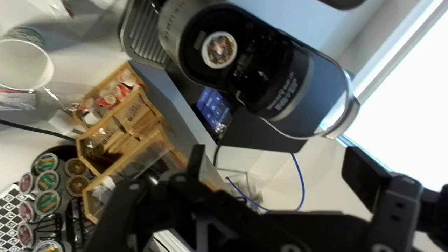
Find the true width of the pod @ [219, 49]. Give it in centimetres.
5.1
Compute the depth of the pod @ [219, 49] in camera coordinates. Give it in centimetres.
34.6
